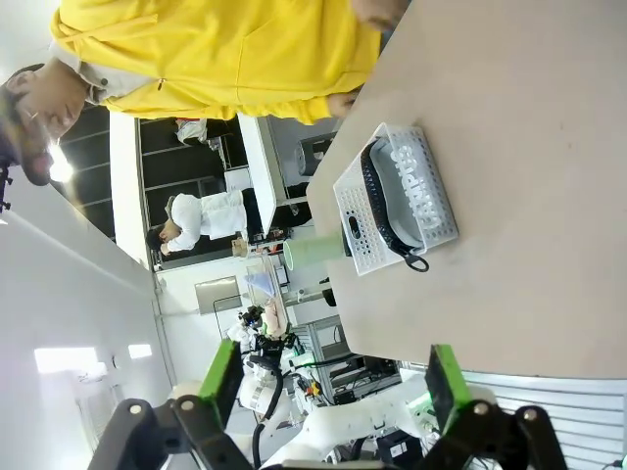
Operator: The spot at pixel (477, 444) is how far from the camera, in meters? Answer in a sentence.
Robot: In camera coordinates, the spot at pixel (477, 444) has a depth of 0.085 meters.
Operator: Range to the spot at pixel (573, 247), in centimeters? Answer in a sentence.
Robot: The range from the camera to the spot at pixel (573, 247) is 31.6 centimeters.
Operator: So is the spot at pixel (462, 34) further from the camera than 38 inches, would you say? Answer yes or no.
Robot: no
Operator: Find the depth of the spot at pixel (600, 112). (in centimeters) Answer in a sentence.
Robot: The spot at pixel (600, 112) has a depth from the camera of 24.6 centimeters.
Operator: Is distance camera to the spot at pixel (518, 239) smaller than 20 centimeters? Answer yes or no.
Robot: no
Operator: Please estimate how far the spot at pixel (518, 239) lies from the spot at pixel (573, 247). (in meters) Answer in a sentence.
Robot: The distance from the spot at pixel (518, 239) to the spot at pixel (573, 247) is 0.088 meters.
